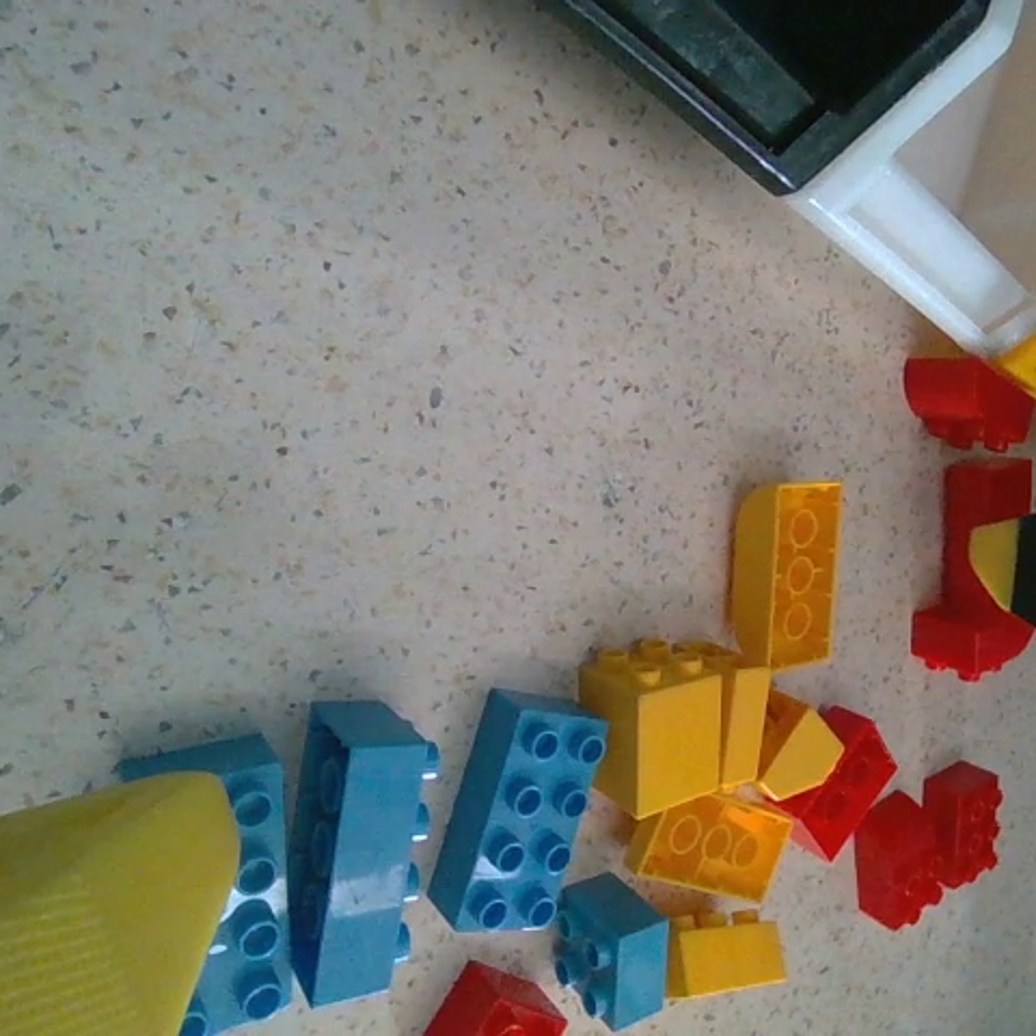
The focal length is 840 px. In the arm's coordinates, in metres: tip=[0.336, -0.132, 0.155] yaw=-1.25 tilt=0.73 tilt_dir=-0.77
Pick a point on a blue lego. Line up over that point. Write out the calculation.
Blue lego: pixel (614, 937)
Spot straight below the gripper: (282, 583)
Offset right in the image ≈ 0.079 m
Offset up in the image ≈ -0.115 m
Image right, in the arm's axes = (cos(yaw), sin(yaw)) = (cos(-1.25), sin(-1.25)) = (0.315, -0.949)
Image up, in the arm's axes = (-sin(yaw), cos(yaw)) = (0.949, 0.315)
Move = offset right · image right + offset up · image up = 0.079 · (0.315, -0.949) + (-0.115) · (0.949, 0.315) = (-0.084, -0.111) m
New position = tip + move = (0.336, -0.132) + (-0.084, -0.111) = (0.252, -0.243) m
Length of the move = √((-0.084)² + (-0.111)²) = 0.139 m
Already lined up (within 0.02 m)? 0.139 ≥ 0.02, so no
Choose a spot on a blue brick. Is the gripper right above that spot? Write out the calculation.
Blue brick: pixel (540, 745)
Spot straight below the gripper: (282, 583)
Offset right in the image ≈ 0.060 m
Offset up in the image ≈ -0.051 m
Image right, in the arm's axes = (cos(yaw), sin(yaw)) = (cos(-1.25), sin(-1.25)) = (0.315, -0.949)
Image up, in the arm's axes = (-sin(yaw), cos(yaw)) = (0.949, 0.315)
Move = offset right · image right + offset up · image up = 0.060 · (0.315, -0.949) + (-0.051) · (0.949, 0.315) = (-0.029, -0.073) m
New position = tip + move = (0.336, -0.132) + (-0.029, -0.073) = (0.307, -0.205) m
Length of the move = √((-0.029)² + (-0.073)²) = 0.079 m
Lined up (within 0.02 m)? 0.079 ≥ 0.02, so no
